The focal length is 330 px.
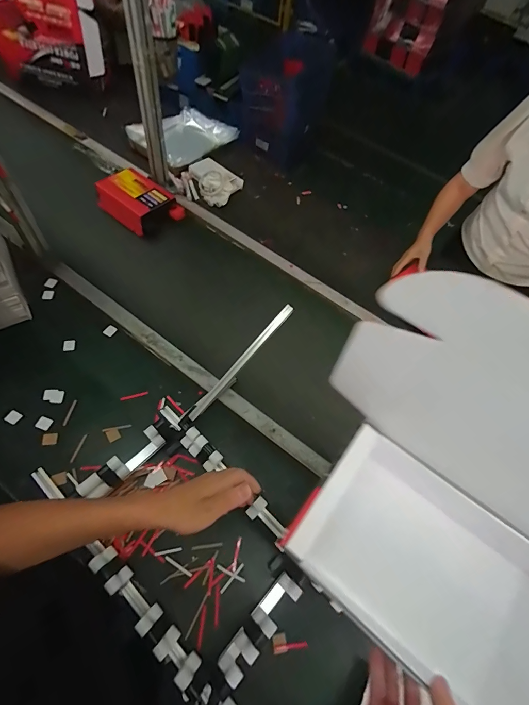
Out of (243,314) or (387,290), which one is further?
(243,314)

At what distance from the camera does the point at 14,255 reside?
2.893ft

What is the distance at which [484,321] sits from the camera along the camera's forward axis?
0.861 feet

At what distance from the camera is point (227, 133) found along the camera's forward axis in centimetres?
124.0

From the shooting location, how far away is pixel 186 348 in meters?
1.01

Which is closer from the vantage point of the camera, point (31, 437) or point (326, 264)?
point (31, 437)

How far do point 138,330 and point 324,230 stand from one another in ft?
2.08

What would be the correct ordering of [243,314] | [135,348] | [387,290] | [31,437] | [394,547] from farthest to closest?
[243,314] → [135,348] → [31,437] → [394,547] → [387,290]

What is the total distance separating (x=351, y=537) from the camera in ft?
1.55

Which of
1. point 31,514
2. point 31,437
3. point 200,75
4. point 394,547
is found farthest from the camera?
point 200,75

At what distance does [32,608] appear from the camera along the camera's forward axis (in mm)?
856

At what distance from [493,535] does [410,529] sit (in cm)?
10.0

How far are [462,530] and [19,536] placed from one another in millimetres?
533

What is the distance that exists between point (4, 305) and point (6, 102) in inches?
41.47

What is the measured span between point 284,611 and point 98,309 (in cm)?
78.7

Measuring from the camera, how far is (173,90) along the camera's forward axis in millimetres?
2118

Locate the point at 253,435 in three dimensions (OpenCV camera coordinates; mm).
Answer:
(-24, 192, 775)

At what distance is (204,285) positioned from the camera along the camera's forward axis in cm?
98.0

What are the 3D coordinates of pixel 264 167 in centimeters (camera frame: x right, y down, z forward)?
(0.1, -67.5, 121.8)

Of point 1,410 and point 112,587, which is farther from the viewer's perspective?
point 1,410

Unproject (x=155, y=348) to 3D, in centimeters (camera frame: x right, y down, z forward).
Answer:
(-27.3, -1.0, 84.0)

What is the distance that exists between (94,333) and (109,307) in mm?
77

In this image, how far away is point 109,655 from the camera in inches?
32.97
